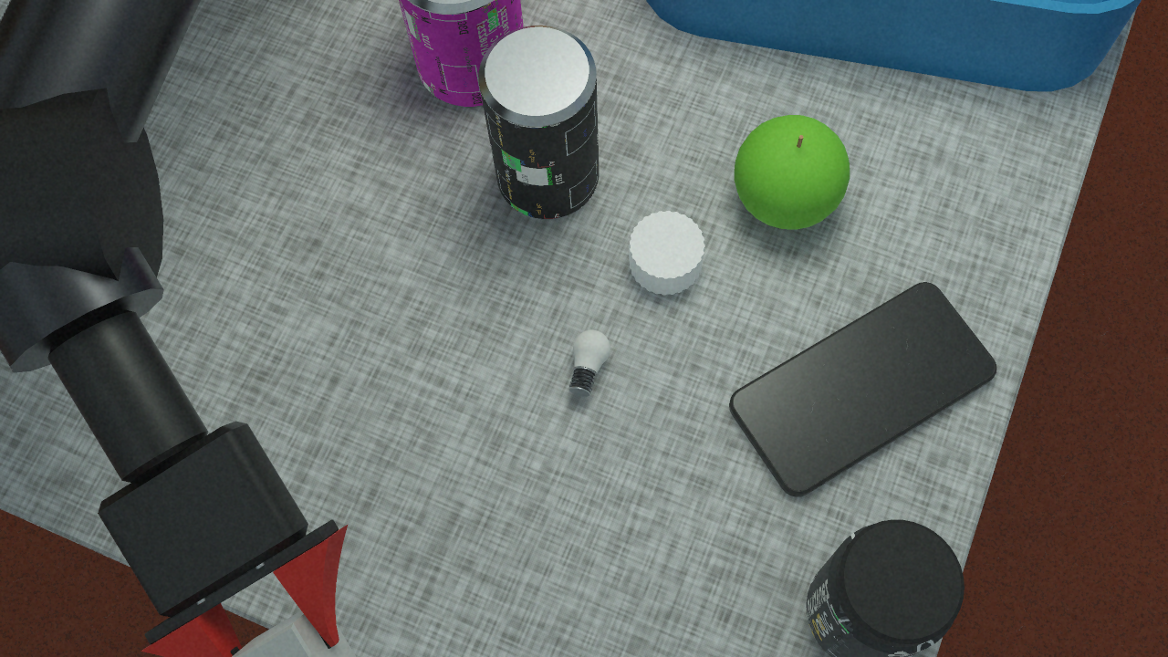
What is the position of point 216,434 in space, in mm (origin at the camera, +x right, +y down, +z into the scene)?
(-169, 49, 562)

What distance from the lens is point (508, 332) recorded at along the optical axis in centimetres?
75.4

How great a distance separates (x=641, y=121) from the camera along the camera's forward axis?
80.7cm

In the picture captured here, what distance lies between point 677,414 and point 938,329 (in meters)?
0.166

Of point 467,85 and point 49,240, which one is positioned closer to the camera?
point 49,240

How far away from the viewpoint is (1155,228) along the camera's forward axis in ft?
5.865

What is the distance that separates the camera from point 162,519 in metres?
0.567

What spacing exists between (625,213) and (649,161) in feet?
0.134

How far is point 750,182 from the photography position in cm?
73.4

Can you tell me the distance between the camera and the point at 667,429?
2.391 ft

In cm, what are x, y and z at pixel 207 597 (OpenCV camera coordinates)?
(-17.5, 12.5, 57.0)

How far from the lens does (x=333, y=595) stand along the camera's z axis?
0.580 metres

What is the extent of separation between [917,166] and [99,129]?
0.495m

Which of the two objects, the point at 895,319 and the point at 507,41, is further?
the point at 895,319

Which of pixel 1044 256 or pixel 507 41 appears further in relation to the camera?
pixel 1044 256

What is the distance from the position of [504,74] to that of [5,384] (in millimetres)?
363

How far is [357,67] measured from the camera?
2.715ft
